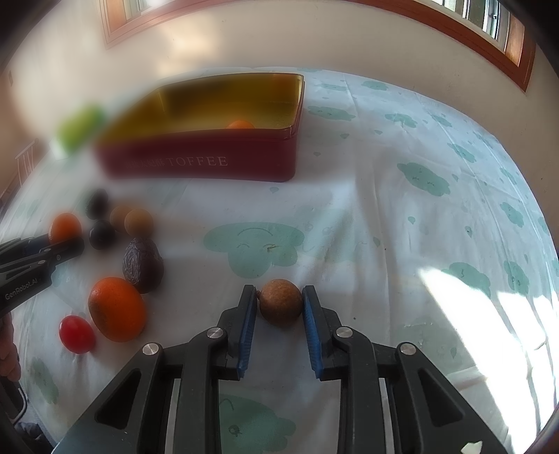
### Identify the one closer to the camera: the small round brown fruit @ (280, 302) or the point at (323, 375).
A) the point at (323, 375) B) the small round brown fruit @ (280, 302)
A) the point at (323, 375)

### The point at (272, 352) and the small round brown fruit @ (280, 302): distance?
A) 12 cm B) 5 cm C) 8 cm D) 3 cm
D) 3 cm

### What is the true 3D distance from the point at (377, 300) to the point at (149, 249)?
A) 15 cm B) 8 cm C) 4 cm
A) 15 cm

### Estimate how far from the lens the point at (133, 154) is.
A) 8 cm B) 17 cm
B) 17 cm

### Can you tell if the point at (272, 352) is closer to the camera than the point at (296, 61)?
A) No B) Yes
B) Yes

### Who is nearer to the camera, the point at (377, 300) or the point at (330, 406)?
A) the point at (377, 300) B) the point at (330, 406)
B) the point at (330, 406)

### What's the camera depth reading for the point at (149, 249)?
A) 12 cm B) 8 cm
A) 12 cm

